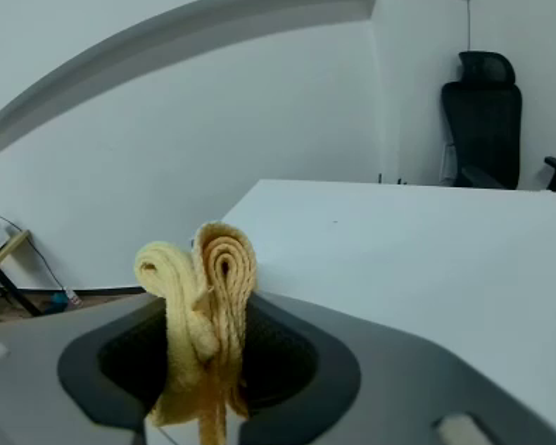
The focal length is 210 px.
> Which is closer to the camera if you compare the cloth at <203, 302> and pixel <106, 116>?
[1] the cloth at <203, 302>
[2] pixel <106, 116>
1
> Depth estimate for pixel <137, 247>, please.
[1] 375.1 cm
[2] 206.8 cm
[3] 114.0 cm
3
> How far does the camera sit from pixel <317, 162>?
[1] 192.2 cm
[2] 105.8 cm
2
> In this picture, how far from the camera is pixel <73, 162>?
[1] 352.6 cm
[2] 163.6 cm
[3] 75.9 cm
3
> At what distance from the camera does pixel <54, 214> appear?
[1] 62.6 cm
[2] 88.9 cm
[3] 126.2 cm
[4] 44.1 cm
2
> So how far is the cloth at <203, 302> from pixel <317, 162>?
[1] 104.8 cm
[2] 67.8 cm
1
